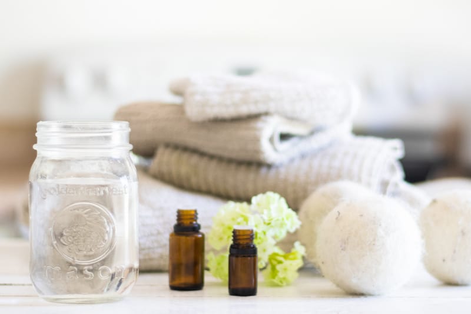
Question: How long would a straight line from the white wool dryer ball @ (368, 245) to the folded towel @ (288, 177) be in centimeters? Round it. Answer in JSON.
Answer: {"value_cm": 20}

Question: Please tell me whether the white wool dryer ball @ (368, 245) or the folded towel @ (288, 177) is farther from the camera. Answer in JSON.
Answer: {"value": "folded towel"}

Question: How much distance separates the camera from the mason jar rim @ (82, 135) in centimeters? Round it. Answer in JSON.
Answer: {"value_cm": 72}

Question: Please tell me the depth of the amber glass bottle @ (186, 253) as seen from the camera. Use centimeters. Round it. Answer in JSON.
Answer: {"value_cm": 76}

Question: How far is the stack of folded towel @ (251, 144) from me, looking through this camera in centimeters? Round it. Answer in JSON.
Answer: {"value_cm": 88}

Question: I'm trying to tell which is farther from the camera, the glass mason jar or the surface at (286, 101). Answer in JSON.
Answer: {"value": "surface at (286, 101)"}

Question: Tell me the distance between the camera and the surface at (348, 98). Use centimeters. Round it. Answer in JSON.
Answer: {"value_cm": 94}

